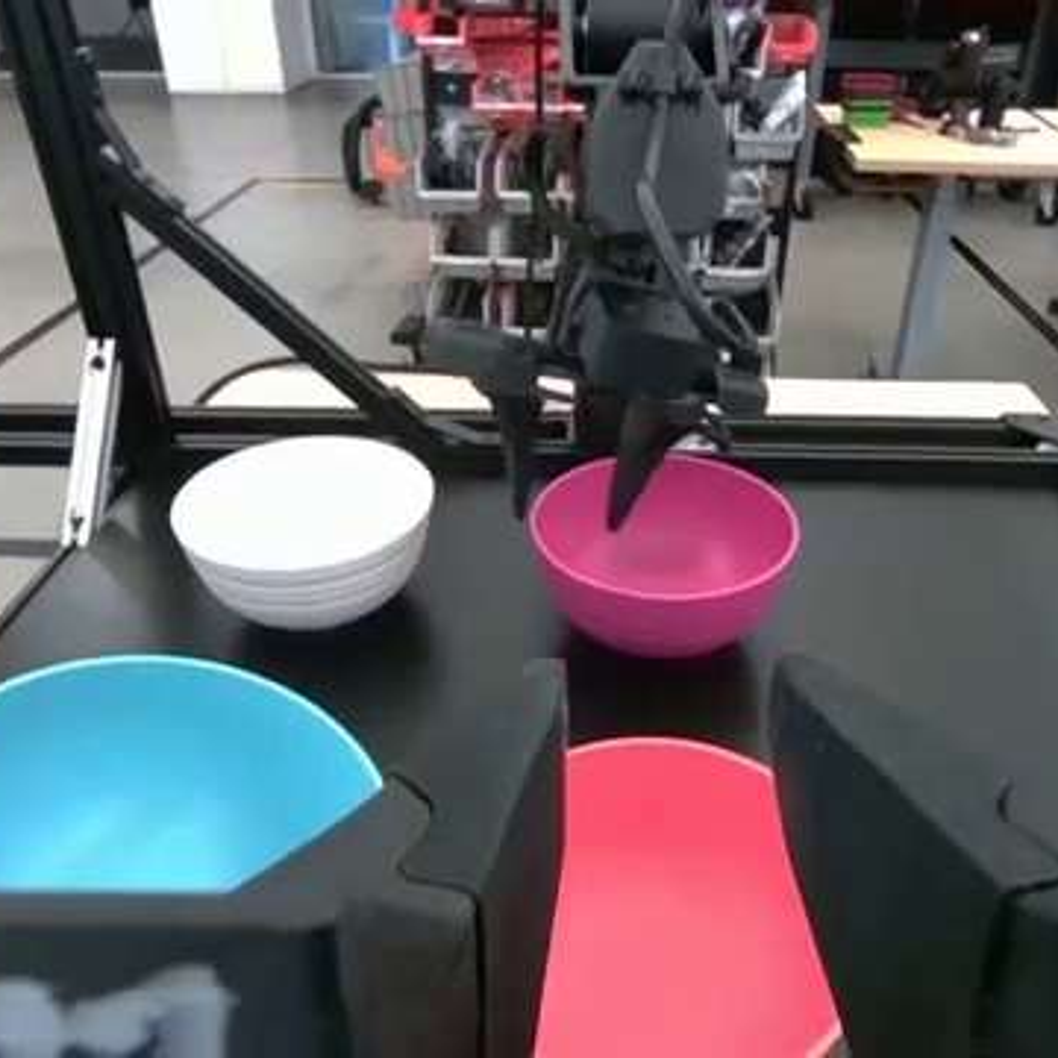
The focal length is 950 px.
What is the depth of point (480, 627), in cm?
57.0
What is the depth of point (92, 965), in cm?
3.5
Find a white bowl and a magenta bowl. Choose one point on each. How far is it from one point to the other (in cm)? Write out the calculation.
White bowl: pixel (307, 504), depth ≈ 59.4 cm
Magenta bowl: pixel (683, 571), depth ≈ 58.0 cm
Offset in the image plane ≈ 23.7 cm
Depth offset = 59.4 - 58.0 = 1.4 cm
Straight-line distance = √(offset in the image plane² + depth offset²) = √(23.7² + 1.4²) = 23.7 cm
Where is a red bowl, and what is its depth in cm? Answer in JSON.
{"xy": [683, 974], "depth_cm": 35.9}
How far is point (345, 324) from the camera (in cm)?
309.6
